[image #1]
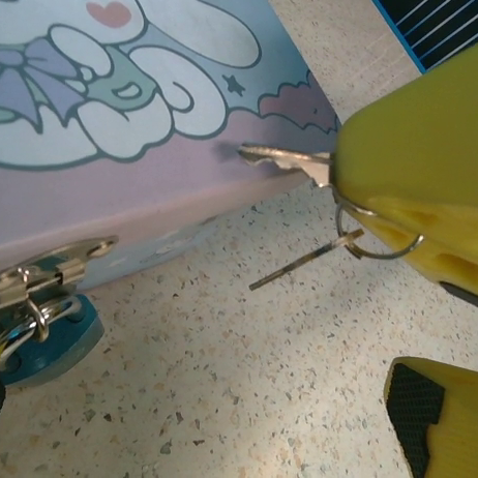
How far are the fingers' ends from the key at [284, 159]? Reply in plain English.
The distance from the fingertips to the key at [284, 159] is 5.4 cm.

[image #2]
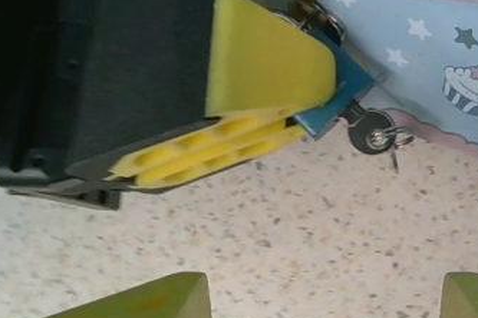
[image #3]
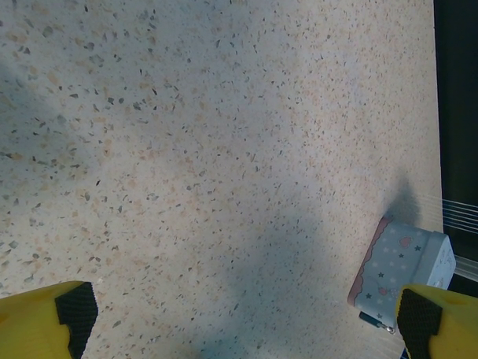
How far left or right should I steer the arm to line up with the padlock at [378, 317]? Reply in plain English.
Centering the tool tip on the padlock at [378, 317] calls for a sideways translation of 16.3 cm to the right.

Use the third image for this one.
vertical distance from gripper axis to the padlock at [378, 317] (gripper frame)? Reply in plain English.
In the tool frame, the padlock at [378, 317]'s up/down displacement from the approach line is 23.3 cm down.

